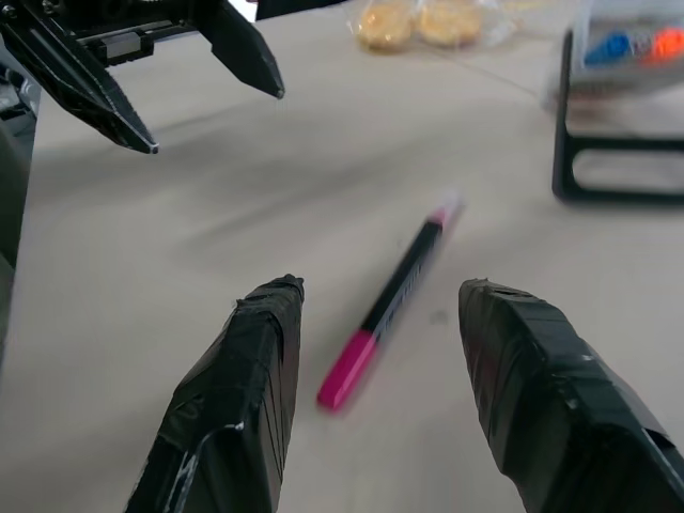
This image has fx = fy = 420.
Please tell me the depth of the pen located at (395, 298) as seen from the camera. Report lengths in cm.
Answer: 17.8 centimeters
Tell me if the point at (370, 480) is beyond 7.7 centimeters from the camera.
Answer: yes
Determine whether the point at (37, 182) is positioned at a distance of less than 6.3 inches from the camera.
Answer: no
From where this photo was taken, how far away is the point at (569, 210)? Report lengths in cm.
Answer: 21.7 centimeters
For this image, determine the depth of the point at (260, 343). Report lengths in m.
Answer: 0.068 meters
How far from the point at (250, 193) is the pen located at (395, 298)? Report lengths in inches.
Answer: 4.7 inches
